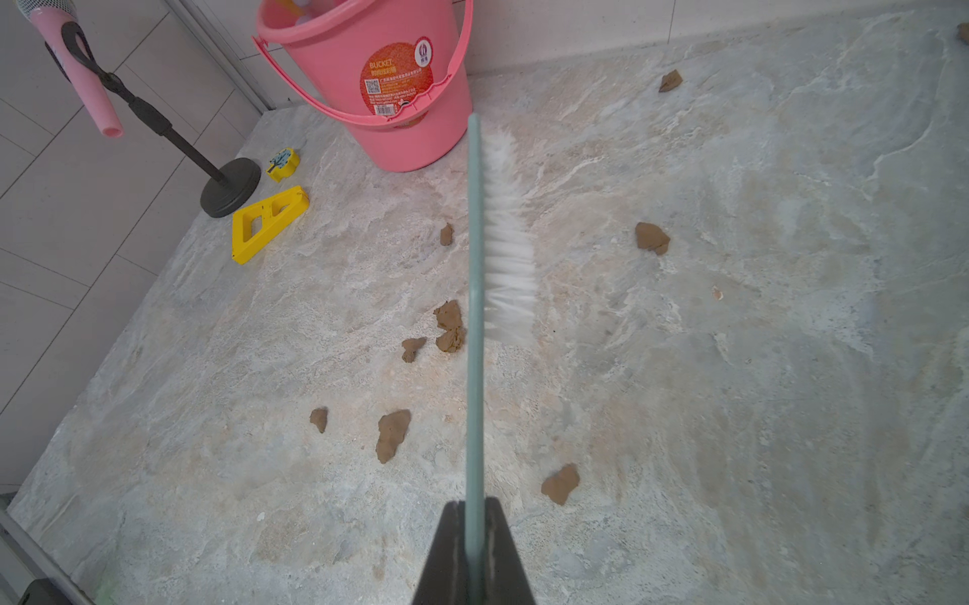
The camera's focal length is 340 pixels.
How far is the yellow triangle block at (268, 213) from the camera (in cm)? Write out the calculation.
Physical size ≈ 12.8 cm
Endpoints: (232, 245), (299, 186)
Size in the image = √((299 - 232)² + (245 - 186)²) = 89 px
Distance = focal length · physical size / size in the image = 340 · 12.8 / 89 = 48.9 cm
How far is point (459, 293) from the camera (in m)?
0.357
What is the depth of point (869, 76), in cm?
31.2
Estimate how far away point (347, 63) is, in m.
0.324
